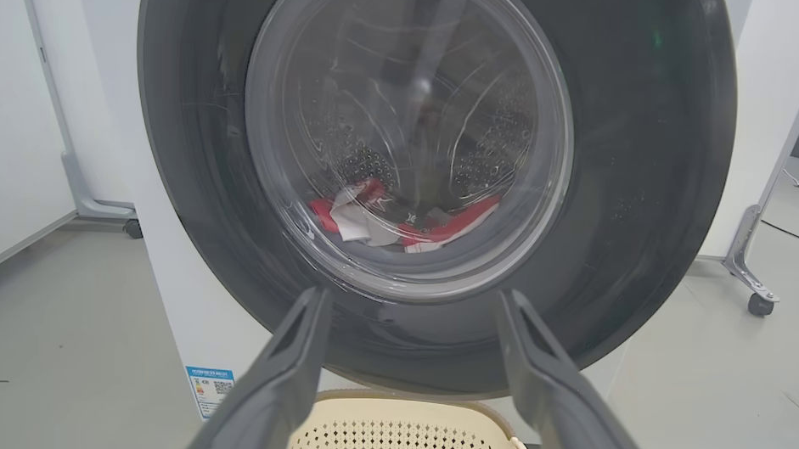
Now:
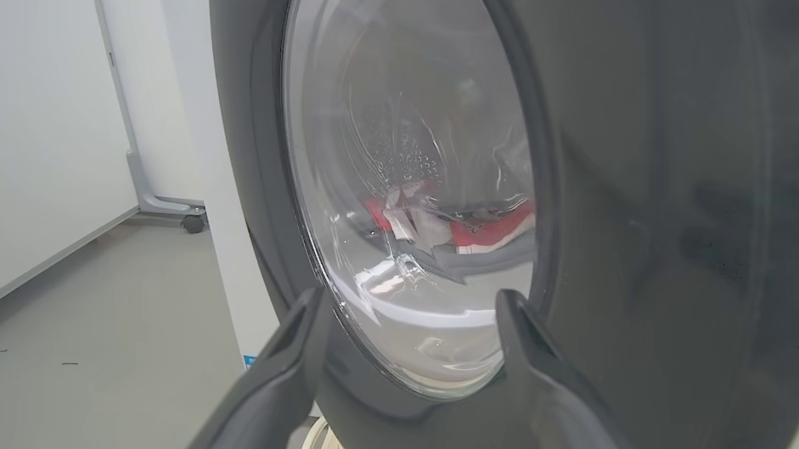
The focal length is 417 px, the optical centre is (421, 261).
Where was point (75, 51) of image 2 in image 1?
[1, 46]
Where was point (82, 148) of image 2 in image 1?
[11, 149]
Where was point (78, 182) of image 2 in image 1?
[7, 186]
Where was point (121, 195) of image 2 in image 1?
[58, 199]
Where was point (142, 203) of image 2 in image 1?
[80, 207]
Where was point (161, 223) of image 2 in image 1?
[102, 228]
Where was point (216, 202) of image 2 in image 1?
[149, 206]
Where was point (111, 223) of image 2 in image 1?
[46, 229]
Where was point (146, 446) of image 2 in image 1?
out of view
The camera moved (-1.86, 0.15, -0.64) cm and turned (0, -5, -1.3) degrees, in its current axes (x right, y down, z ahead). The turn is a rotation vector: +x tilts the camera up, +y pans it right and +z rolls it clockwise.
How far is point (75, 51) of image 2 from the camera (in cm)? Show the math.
Match in image 1: (1, 46)
Lens distortion: too large to triangulate
Estimated depth ≈ 90.4 cm
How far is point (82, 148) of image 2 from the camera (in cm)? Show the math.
Match in image 1: (11, 149)
Lens distortion: too large to triangulate
Estimated depth ≈ 96.9 cm
